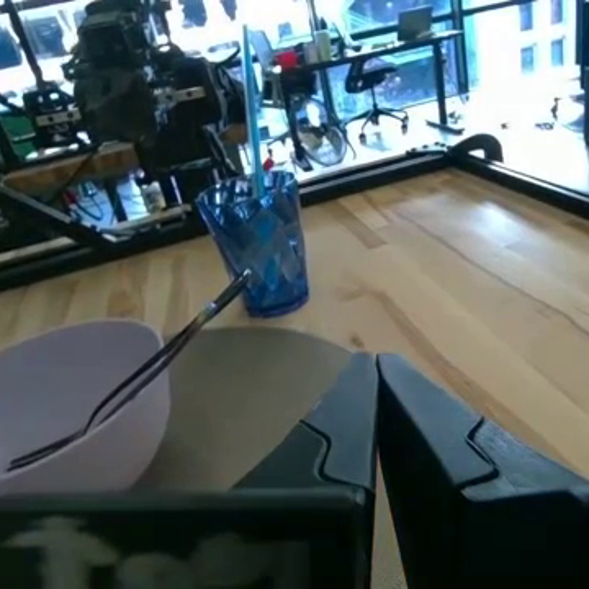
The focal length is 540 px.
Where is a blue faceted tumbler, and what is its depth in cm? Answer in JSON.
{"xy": [251, 221], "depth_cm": 43.5}
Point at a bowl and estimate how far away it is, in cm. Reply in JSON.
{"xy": [26, 395], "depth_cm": 34.9}
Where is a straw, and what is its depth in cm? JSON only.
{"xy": [256, 152], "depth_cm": 46.3}
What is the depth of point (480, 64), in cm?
451.9
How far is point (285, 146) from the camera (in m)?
3.881
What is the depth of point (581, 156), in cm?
320.0
